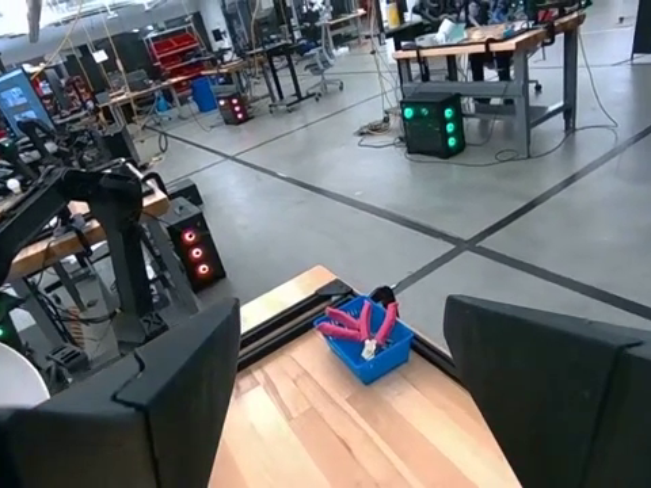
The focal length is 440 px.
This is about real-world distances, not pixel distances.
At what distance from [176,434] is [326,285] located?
35.44 inches

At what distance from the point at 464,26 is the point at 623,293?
257.2 centimetres

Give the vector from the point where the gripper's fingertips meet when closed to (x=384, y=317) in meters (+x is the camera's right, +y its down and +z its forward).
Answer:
(0.093, 0.106, 0.640)

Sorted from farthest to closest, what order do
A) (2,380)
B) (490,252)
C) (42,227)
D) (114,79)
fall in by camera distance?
(114,79) > (490,252) > (42,227) > (2,380)

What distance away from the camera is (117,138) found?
501.6 cm

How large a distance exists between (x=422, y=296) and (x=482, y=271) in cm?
34.3

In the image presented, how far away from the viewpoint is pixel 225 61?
6.025m

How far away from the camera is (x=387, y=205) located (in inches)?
126.00

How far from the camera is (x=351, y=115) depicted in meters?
5.461

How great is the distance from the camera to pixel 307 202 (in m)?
3.583

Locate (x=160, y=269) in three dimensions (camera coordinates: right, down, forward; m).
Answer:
(-0.928, 0.141, 2.444)

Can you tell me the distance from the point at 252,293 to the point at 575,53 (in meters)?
2.893

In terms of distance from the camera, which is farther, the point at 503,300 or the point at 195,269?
the point at 195,269

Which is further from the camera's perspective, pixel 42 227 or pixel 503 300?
pixel 503 300

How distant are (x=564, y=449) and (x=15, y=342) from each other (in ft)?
1.979

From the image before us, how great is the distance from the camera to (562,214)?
8.454 feet

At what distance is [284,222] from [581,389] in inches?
130.50

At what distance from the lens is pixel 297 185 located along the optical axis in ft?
12.989

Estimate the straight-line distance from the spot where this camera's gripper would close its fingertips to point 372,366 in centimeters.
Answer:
62.3

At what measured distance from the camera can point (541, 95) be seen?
389.4 centimetres

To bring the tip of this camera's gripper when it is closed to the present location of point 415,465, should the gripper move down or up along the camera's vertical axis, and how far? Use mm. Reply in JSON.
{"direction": "down", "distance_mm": 270}

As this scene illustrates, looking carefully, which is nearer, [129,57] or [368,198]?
[368,198]

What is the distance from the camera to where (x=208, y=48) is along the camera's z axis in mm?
5867

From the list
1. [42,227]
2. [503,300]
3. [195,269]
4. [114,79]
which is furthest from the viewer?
[114,79]

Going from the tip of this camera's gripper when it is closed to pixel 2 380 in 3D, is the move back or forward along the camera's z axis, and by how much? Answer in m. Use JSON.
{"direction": "forward", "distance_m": 0.215}

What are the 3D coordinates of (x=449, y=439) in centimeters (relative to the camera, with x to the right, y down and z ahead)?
(16.5, 26.2, 59.7)

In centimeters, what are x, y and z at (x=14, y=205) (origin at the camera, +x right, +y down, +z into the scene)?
(-39.7, -4.9, 54.1)
